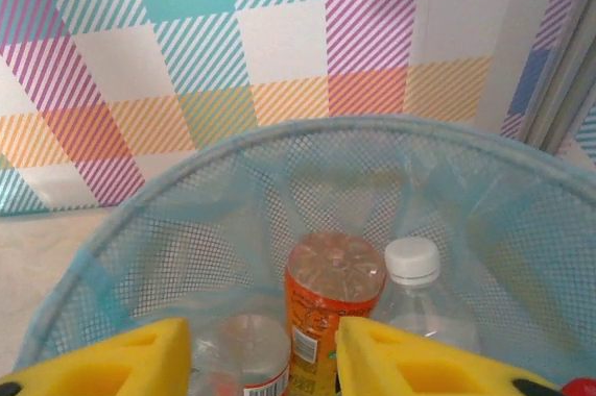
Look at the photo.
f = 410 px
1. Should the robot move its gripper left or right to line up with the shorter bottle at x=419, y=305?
right
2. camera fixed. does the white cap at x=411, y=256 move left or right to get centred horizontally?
left
